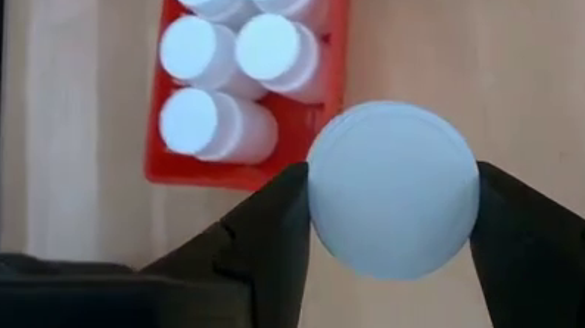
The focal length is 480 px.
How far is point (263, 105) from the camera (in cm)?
32.5
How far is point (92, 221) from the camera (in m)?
0.36
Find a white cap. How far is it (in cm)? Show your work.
Pixel: (394, 191)
Edge pixels: (393, 102), (393, 278)
Size in the image = 278 - 102 = 176 px
Real size ≈ 3.7 cm
Depth = focal length × real size / size in the image = 480 × 3.7 / 176 = 10.1 cm
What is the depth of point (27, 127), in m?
0.39
